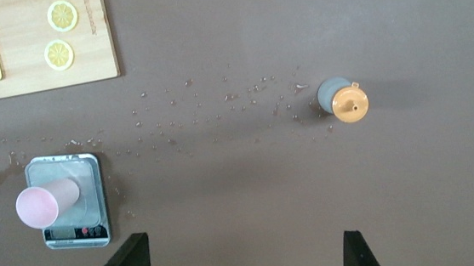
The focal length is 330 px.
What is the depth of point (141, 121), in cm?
67.4
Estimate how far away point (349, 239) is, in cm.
14.5
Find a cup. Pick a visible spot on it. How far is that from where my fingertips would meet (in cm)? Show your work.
Where the fingertips would meet: pixel (247, 235), depth ~ 16.4 cm
Cup: pixel (39, 204), depth ~ 57.9 cm
Ahead = object depth - fingertip depth = 57.9 - 16.4 = 41.5 cm
Right of the fingertips ~ -39.7 cm
Down from the fingertips ~ 9.7 cm
Straight-line distance = sqrt(ahead**2 + right**2 + down**2) = sqrt(41.5**2 + (-39.7)**2 + 9.7**2) = 58.2 cm
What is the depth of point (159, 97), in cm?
66.4
